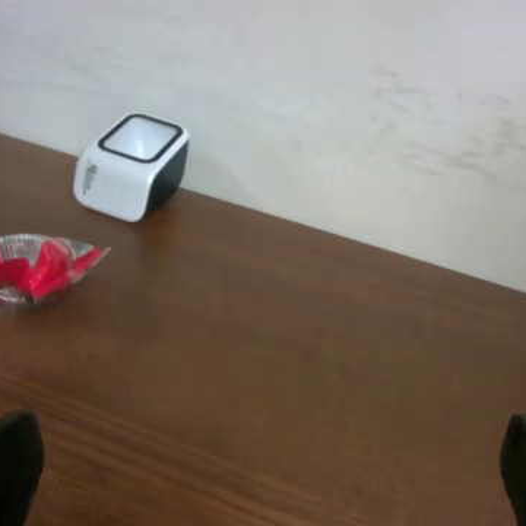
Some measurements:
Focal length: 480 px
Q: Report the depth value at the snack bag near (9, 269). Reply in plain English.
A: The camera is separated from the snack bag by 33.4 cm.
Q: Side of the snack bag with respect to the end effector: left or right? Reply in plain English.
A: The lateral correction needed for the snack bag is to the left.
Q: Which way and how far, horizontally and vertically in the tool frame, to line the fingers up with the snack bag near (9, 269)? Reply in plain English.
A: In the tool frame, pointing the fingers straight at the snack bag near (9, 269) calls for a shift of 18.6 cm to the left and 7.3 cm down.
